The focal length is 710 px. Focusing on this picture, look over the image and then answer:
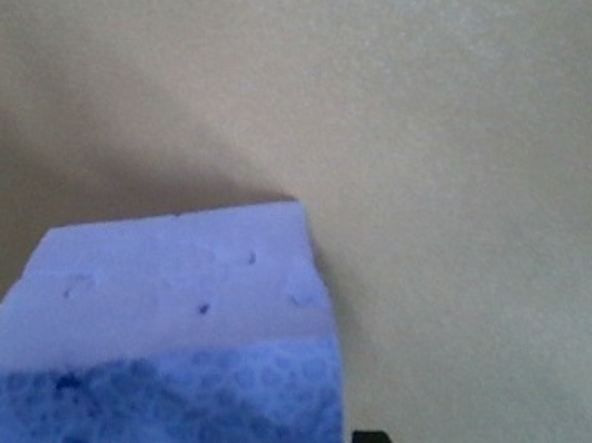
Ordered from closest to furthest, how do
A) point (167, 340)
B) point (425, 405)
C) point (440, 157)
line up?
point (167, 340) → point (440, 157) → point (425, 405)

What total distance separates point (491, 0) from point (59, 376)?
111mm

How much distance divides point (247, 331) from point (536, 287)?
0.093 m

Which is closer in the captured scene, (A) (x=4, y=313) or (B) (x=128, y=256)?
(A) (x=4, y=313)

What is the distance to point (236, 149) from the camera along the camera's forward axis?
15.5 centimetres

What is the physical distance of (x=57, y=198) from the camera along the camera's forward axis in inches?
6.07

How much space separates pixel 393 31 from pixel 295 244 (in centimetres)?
5.0

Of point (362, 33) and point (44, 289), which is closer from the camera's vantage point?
point (44, 289)

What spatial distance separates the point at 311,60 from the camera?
14.9 cm

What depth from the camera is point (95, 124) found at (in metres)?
0.149

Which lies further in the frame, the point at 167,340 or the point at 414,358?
the point at 414,358

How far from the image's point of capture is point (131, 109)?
0.488 ft

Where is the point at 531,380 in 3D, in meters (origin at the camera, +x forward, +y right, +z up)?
(0.184, 0.057, -0.039)

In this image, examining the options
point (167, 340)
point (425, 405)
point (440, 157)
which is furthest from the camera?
point (425, 405)

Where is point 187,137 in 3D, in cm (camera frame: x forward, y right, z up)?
(15.2, -2.4, 1.9)

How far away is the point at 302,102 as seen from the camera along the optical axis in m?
0.152

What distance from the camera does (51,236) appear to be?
0.490 ft

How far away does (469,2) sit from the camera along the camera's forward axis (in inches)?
5.83

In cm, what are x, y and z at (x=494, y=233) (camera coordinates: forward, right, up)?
(16.8, 4.4, -0.2)

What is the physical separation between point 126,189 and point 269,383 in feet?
0.226

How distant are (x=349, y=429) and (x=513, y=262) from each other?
0.190 feet

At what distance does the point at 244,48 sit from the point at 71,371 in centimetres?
7.8

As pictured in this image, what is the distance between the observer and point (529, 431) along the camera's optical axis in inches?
7.47
